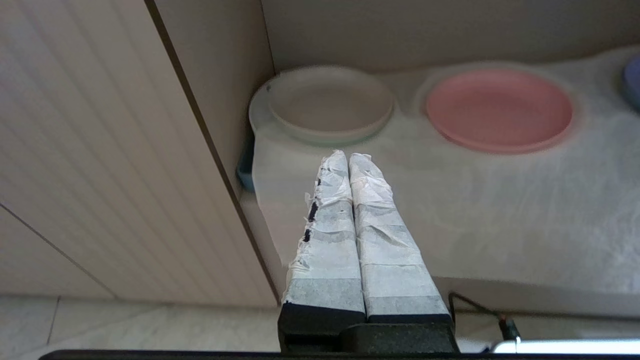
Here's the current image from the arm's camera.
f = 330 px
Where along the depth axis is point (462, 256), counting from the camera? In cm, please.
approximately 48.7 cm
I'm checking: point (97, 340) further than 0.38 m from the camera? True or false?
true
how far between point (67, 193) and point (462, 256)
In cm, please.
approximately 58.4 cm
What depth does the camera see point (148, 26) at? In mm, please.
approximately 266 mm
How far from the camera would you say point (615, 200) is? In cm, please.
approximately 41.5 cm
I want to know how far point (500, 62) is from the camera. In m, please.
approximately 0.558 m
